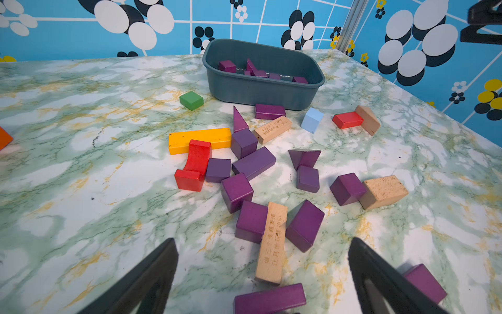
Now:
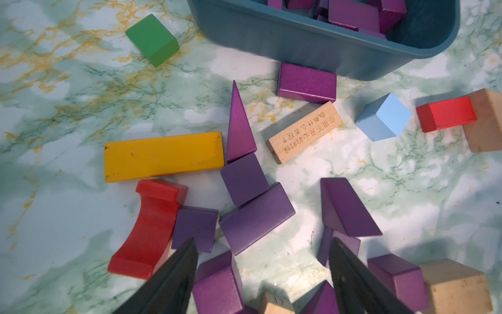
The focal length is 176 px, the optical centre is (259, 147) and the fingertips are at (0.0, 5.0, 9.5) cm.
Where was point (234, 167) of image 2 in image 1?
[239, 133]
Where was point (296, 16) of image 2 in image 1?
[258, 77]
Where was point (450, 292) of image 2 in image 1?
[377, 183]
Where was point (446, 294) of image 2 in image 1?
[375, 184]
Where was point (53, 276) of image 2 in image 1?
[127, 203]
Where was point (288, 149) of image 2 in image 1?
[265, 133]
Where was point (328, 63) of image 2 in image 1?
[278, 101]
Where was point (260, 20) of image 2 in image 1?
[242, 80]
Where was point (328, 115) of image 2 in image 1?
[283, 120]
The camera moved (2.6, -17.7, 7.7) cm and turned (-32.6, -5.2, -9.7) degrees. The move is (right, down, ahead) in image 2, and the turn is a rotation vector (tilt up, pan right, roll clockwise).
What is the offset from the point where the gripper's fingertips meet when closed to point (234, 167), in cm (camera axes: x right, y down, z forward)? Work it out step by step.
Match in image 1: (239, 133)
Lens distortion: small
With the camera's turn undone = (239, 133) rotated by (32.6, 5.2, 9.7) degrees = (266, 12)
Shift in y = 12 - 167 = -155 px
Pixels from centre = 12 - 147 = -135 px
Depth = (focal length * move down - pixels from centre * move ahead) / shift = (176 * (-17.7) - (-135) * 7.7) / (-155) = (-3115.2 - (-1039.5)) / (-155) = -2075.7 / (-155) = 13.4 cm
Right of the camera = (x - centre x) * depth / focal length = (234 - 259) * 13.4 / 176 = -1.9 cm
Down from the camera = (y - centre y) * depth / focal length = (167 - 147) * 13.4 / 176 = 1.5 cm
From the fingertips = (right, down, depth) - fingertips = (-1.9, 1.5, 13.4) - (0.0, 5.0, 9.5) = (-1.9, -3.5, 3.9) cm
Between the fingers? no
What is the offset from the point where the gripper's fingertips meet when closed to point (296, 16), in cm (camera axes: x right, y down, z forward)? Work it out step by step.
Match in image 1: (258, 77)
Lens distortion: small, but non-square pixels can throw off triangulation
Estimated depth ≈ 12.3 cm
Right of the camera ≈ 2.6 cm
Down from the camera ≈ -8.5 cm
From the fingertips = (right, down, depth) - fingertips = (2.6, -8.5, 12.3) - (0.0, 5.0, 9.5) = (2.6, -13.5, 2.8) cm
Between the fingers? no
